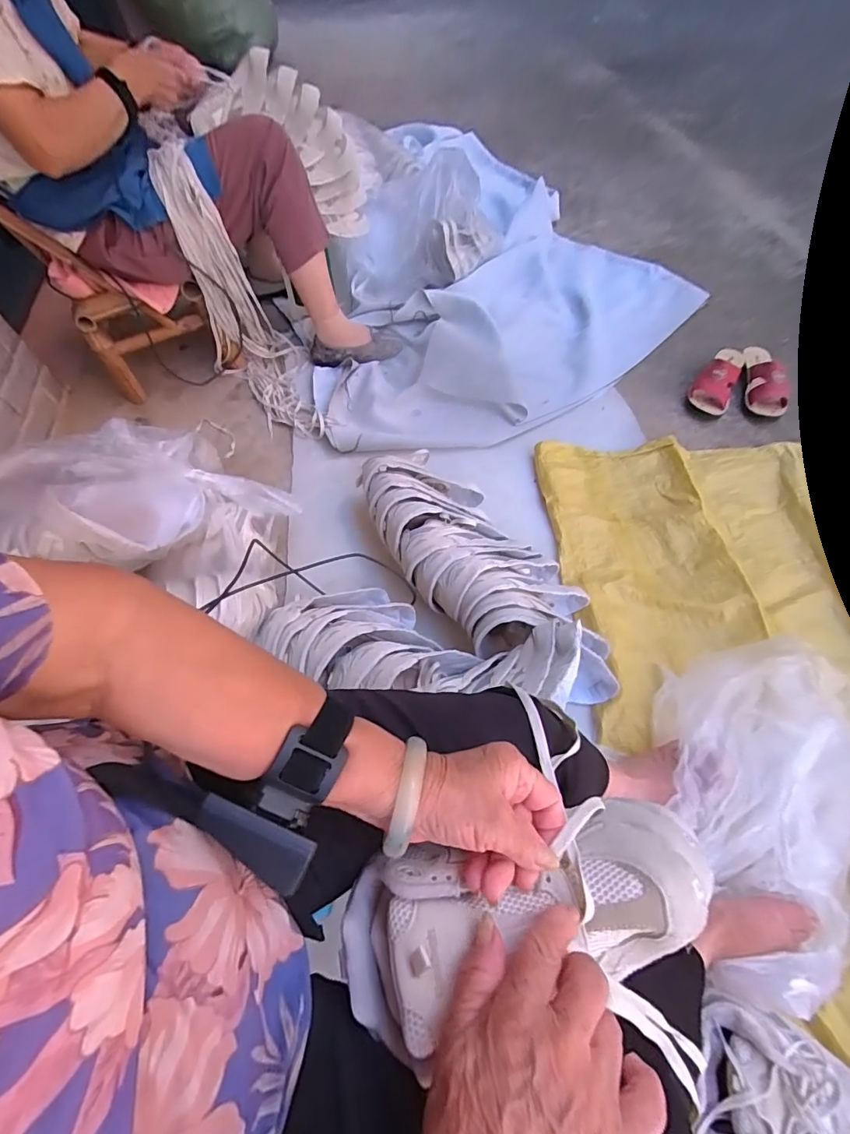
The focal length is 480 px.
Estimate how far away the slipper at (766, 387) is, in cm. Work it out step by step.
Edges: (762, 348), (764, 418)
Actual size across the view ≈ 16.5 cm
Apparent size = √((764 - 762)² + (418 - 348)²) = 70 px
Depth = focal length · actual size / apparent size = 480 · 16.5 / 70 = 113.1 cm
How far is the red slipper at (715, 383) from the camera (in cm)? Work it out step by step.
Edges: (728, 348), (702, 413)
Actual size across the view ≈ 16.3 cm
Apparent size = √((728 - 702)² + (413 - 348)²) = 70 px
Depth = focal length · actual size / apparent size = 480 · 16.3 / 70 = 111.8 cm
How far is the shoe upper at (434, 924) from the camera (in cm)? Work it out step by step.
Edges: (343, 920), (706, 920)
Actual size across the view ≈ 23.2 cm
Apparent size = 706 - 343 = 363 px
Depth = focal length · actual size / apparent size = 480 · 23.2 / 363 = 30.7 cm
